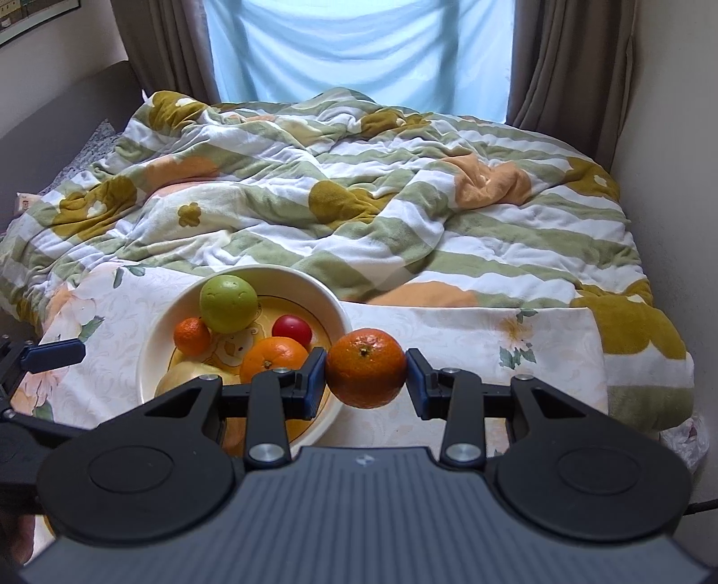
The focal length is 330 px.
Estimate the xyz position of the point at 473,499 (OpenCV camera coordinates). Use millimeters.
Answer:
(18, 36, 44)

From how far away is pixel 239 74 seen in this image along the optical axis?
1297 mm

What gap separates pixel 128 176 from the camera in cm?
78.8

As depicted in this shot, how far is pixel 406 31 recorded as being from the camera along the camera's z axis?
3.423ft

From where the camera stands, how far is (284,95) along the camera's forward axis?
52.86 inches

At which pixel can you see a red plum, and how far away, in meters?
(292, 329), 0.271 meters

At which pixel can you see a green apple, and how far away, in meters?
[228, 304], 0.271 meters

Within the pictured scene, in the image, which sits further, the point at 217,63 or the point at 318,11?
the point at 217,63

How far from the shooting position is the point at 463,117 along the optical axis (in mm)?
1026

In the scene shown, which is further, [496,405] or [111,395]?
[111,395]

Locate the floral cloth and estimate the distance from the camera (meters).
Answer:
[471,342], 0.291 meters

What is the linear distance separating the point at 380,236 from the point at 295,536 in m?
0.525

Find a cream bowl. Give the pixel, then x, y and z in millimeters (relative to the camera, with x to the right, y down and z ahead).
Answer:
(153, 342), at (-196, 62, 264)

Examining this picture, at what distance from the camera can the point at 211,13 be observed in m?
1.010

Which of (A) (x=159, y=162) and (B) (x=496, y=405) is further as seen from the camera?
(A) (x=159, y=162)

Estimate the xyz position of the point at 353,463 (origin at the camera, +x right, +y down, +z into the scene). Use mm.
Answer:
(-2, 34, 54)

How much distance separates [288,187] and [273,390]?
677 mm

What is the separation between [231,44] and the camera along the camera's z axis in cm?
117.8

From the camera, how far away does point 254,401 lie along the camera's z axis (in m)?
0.078

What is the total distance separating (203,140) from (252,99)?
0.758 m

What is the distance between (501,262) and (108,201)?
108.1 cm

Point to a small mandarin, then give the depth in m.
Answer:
[192, 336], 0.266 m

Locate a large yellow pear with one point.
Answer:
[184, 376]
